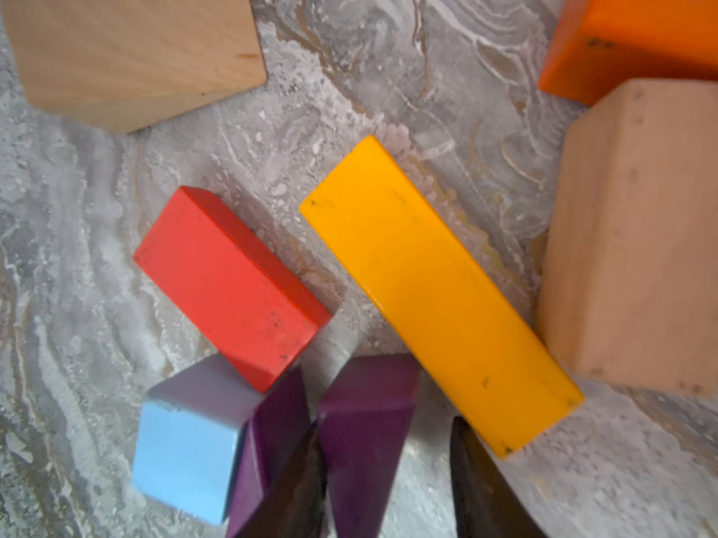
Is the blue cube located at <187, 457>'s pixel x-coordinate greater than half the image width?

No.

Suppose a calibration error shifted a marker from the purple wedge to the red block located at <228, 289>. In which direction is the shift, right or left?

Left.

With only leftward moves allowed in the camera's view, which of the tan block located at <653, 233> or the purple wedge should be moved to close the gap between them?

The tan block.

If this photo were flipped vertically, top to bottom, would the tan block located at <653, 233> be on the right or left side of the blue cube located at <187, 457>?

Right.

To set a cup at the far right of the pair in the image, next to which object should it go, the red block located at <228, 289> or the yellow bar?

The yellow bar.

